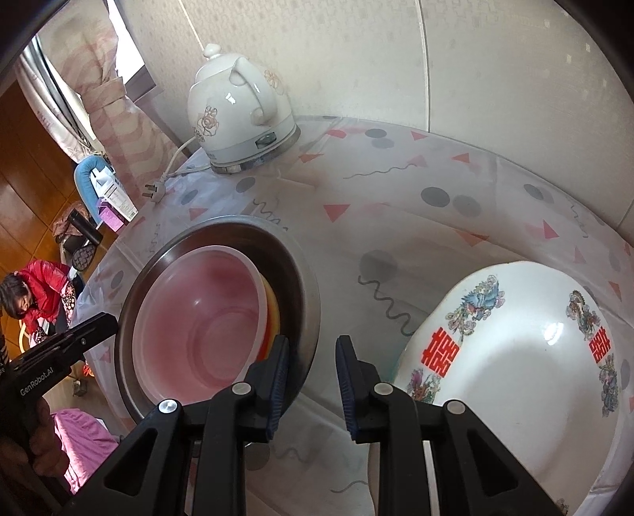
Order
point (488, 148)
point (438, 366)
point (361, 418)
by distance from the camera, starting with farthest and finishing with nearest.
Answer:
point (488, 148)
point (438, 366)
point (361, 418)

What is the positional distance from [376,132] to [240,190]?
0.207 m

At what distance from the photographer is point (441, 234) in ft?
0.628

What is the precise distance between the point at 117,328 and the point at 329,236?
206 mm

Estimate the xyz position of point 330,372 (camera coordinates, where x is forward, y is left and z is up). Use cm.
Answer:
(15.9, -1.2, -6.5)

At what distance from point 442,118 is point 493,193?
143 mm

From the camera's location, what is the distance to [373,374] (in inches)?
3.45

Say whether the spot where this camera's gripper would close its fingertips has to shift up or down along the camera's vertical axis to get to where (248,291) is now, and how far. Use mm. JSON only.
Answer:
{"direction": "up", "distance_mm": 27}

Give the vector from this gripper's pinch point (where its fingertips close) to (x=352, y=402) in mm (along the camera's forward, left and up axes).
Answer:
(-55, -12, -6)

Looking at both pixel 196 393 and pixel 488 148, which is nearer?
pixel 196 393

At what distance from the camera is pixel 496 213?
0.188 metres

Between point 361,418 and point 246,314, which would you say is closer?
point 361,418

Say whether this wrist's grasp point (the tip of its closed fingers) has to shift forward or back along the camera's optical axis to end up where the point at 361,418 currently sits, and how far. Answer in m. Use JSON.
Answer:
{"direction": "back", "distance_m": 0.060}

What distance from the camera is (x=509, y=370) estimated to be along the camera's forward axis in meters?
0.108

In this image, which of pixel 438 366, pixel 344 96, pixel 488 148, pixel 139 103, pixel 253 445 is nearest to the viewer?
pixel 438 366

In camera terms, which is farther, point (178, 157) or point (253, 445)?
point (178, 157)

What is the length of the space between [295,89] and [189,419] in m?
0.447

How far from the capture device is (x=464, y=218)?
19.4 cm

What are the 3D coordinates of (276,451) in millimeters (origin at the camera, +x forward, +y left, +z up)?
(136, 25, -119)

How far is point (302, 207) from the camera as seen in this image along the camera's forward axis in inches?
9.63

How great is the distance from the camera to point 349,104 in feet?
1.022

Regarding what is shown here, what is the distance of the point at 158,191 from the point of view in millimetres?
335

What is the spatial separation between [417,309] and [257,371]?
12.4 centimetres

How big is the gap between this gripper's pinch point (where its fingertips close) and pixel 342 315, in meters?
0.054

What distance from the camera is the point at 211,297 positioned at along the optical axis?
17.5 cm

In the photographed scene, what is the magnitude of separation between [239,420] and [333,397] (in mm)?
99

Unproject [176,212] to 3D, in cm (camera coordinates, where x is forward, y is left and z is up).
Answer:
(31.0, 20.0, 9.6)
